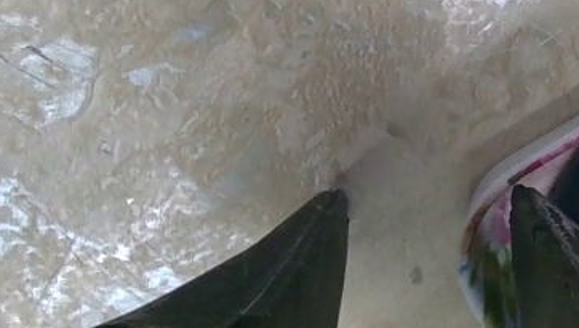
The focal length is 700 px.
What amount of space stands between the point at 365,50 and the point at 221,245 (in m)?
0.053

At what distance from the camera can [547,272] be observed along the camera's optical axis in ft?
0.348

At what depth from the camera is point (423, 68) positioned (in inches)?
5.41

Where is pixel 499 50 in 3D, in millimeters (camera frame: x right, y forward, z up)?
(43, 136, 23)

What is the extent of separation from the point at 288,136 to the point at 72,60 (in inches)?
1.65

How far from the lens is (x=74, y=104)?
0.140 metres

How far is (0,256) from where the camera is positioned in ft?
0.507

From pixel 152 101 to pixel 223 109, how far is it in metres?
0.013

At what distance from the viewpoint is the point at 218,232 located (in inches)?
6.07

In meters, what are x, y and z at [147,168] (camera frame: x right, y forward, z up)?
(-0.027, 0.147, -0.001)

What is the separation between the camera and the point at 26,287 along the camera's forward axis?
0.158 m

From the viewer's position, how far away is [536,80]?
0.139m

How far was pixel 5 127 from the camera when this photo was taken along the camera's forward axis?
14.2 cm

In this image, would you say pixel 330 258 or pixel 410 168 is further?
pixel 410 168

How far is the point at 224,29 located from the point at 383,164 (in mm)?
43

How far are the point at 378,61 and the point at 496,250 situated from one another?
0.053m

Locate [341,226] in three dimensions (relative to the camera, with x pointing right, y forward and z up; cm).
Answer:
(1.1, 13.8, -1.2)

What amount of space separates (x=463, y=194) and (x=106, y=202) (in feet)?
0.244

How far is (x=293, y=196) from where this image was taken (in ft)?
0.494

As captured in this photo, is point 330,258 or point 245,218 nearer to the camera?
point 330,258
